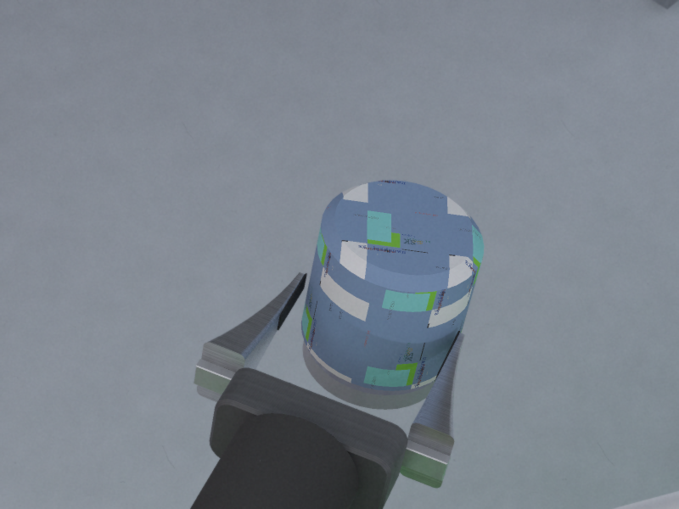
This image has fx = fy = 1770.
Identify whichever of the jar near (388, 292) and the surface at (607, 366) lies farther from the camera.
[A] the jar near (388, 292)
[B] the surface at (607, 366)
[B] the surface at (607, 366)
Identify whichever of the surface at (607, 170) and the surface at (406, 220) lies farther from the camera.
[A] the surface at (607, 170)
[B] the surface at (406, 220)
[A] the surface at (607, 170)
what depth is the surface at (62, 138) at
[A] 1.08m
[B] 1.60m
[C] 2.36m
[C] 2.36m
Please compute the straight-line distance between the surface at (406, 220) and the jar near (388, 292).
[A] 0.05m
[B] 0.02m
[A] 0.05m
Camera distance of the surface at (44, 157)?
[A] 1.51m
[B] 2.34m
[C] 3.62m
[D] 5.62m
[B] 2.34m
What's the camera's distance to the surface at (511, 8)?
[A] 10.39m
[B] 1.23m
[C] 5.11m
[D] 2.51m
[D] 2.51m
